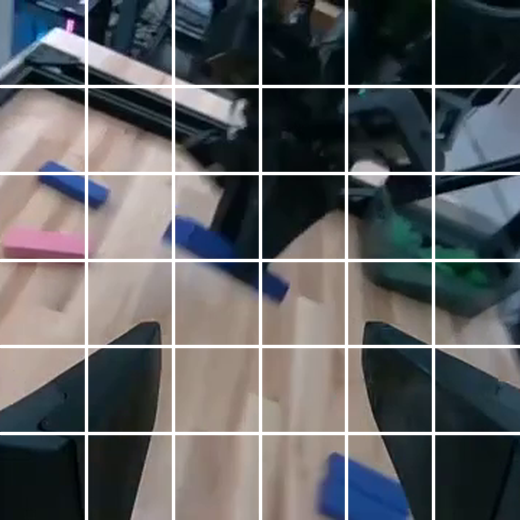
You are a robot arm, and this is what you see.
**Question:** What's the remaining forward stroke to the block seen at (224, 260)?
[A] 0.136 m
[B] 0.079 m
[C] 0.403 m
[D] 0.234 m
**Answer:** [A]

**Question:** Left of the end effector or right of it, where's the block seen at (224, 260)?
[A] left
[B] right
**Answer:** [A]

